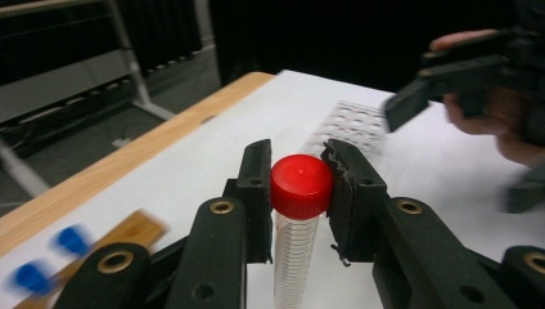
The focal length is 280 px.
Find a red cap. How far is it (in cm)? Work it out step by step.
Position in the image: (301, 177)
Edge pixels: (302, 155), (302, 219)
Span in the image = 219 - 155 = 64 px
Real span ~ 2.2 cm
Depth = focal length * real span / span in the image = 280 * 2.2 / 64 = 9.6 cm
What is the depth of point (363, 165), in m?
0.083
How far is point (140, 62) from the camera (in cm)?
217.0
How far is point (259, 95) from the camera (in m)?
0.589
